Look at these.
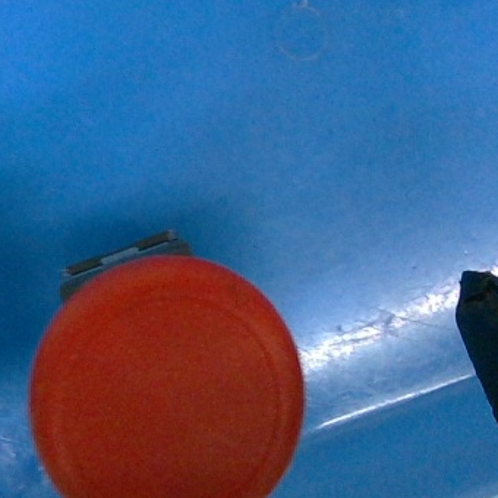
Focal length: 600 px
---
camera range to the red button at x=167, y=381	7.8cm
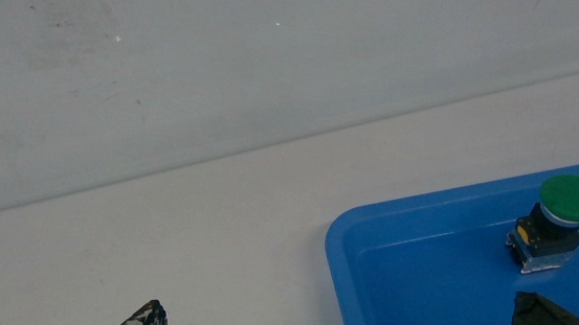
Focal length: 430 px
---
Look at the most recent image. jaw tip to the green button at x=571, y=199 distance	23.2cm
